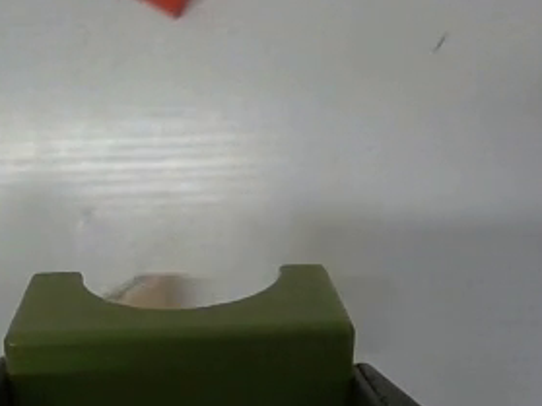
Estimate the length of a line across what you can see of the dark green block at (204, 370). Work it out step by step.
Actual span ≈ 5.9 cm
Edges: (7, 378), (353, 365)
Span in the image = √((353 − 7)² + (378 − 365)²) = 346 px
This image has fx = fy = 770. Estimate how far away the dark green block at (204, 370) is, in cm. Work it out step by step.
Depth = focal length × actual span ÷ span in the image = 770 × 5.9 ÷ 346 = 13.1 cm
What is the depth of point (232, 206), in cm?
30.5
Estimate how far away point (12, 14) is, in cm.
30.7
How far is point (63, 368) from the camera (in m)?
0.128
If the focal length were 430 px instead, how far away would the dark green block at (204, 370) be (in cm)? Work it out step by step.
Depth = focal length × actual span ÷ span in the image = 430 × 5.9 ÷ 346 = 7.3 cm
